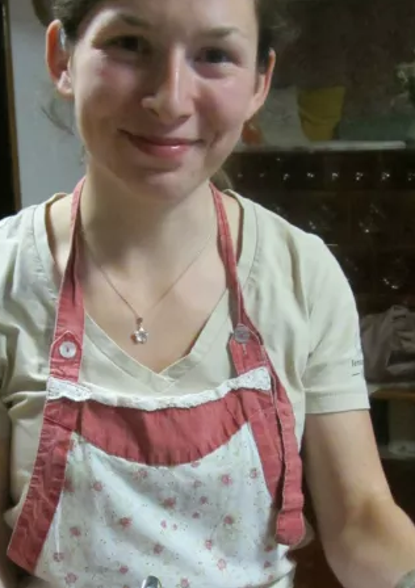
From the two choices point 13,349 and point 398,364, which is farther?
point 398,364

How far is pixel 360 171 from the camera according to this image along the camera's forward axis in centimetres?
374

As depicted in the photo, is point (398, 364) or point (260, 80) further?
point (398, 364)

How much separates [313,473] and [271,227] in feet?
0.82

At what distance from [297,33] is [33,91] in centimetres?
316

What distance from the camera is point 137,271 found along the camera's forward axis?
36.9 inches

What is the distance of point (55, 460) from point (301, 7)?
4263 mm

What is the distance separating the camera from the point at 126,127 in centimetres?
79

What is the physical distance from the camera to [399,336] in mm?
3720

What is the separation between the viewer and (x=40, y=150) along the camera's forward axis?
4201 mm

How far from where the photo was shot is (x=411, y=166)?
12.0 feet

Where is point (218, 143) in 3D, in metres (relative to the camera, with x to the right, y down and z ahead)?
(0.01, -0.12, 0.82)

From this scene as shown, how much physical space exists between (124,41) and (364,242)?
10.1ft

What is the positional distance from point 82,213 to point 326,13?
4113 mm

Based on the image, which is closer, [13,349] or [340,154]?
[13,349]

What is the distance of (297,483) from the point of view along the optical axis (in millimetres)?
907

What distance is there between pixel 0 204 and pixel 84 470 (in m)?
3.36

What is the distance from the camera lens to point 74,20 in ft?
2.73

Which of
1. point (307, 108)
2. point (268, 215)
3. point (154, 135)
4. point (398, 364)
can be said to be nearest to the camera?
point (154, 135)

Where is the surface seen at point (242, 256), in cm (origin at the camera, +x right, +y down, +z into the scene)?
(3, -4, 95)

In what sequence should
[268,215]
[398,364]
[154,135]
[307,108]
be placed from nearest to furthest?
1. [154,135]
2. [268,215]
3. [398,364]
4. [307,108]

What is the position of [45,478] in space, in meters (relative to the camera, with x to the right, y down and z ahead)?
(-0.15, 0.17, 0.85)

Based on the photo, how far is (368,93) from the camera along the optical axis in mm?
4745
